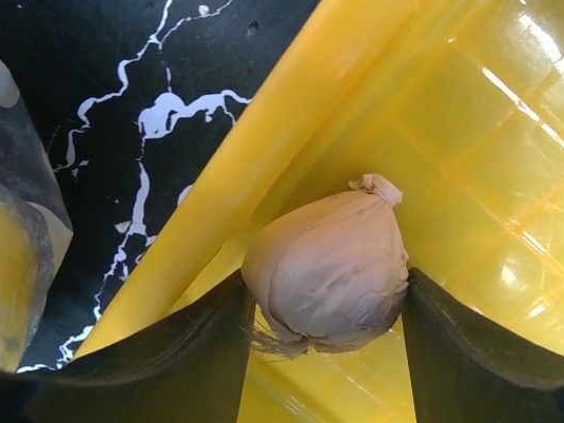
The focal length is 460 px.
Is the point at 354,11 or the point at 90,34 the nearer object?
the point at 354,11

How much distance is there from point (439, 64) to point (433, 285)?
2.37 inches

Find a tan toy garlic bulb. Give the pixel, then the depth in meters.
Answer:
(330, 271), 0.120 meters

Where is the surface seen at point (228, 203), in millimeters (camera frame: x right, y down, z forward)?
(-11, -2, 96)

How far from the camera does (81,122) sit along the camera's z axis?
0.561 ft

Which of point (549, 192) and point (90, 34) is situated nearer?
point (549, 192)

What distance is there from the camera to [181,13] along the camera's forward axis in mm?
143

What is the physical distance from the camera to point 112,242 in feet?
0.62

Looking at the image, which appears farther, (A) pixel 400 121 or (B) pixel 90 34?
(B) pixel 90 34

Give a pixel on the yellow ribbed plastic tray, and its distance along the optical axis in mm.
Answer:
(539, 160), 121 mm

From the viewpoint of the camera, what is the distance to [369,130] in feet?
0.44

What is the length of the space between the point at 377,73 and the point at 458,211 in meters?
0.05

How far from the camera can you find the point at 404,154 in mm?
134

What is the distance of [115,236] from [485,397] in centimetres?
15.6

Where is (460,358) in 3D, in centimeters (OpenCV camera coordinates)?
(3.2, 2.6, 7.8)

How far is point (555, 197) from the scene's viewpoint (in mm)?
123

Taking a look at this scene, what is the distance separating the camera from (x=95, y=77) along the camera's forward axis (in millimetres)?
162

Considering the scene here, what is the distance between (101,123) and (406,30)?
10.9 cm

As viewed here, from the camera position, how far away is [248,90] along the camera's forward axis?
14.5cm
